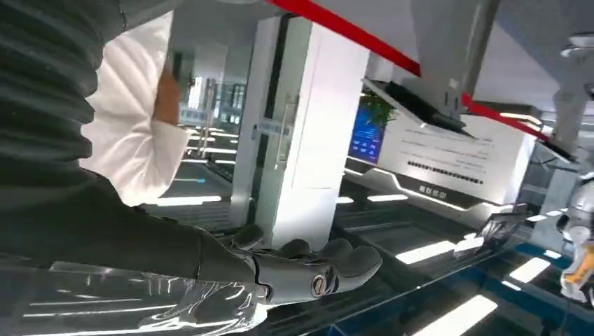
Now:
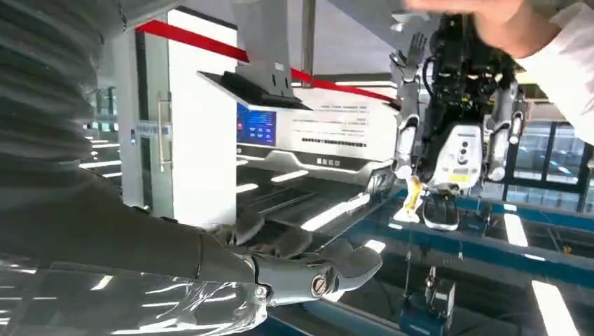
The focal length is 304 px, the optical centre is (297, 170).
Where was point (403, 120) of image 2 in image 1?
[587, 169]
